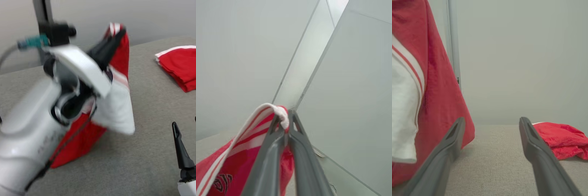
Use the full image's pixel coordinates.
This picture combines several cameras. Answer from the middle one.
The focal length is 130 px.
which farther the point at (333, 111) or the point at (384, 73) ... point at (333, 111)
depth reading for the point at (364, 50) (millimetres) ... 697
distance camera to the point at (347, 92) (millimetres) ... 734
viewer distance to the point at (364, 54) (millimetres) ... 696
